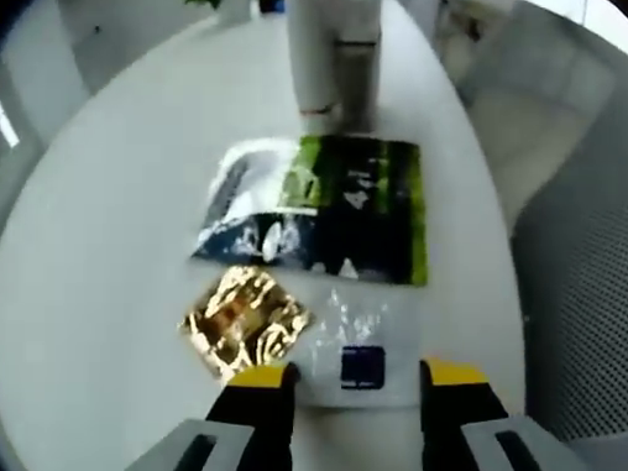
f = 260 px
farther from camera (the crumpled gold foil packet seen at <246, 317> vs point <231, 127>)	point <231, 127>
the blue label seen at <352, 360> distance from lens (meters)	0.120
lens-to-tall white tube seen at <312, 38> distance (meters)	0.130
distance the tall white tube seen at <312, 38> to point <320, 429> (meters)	0.219
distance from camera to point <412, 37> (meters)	0.375
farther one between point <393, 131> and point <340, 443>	point <393, 131>
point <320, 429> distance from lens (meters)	0.103
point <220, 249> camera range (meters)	0.163
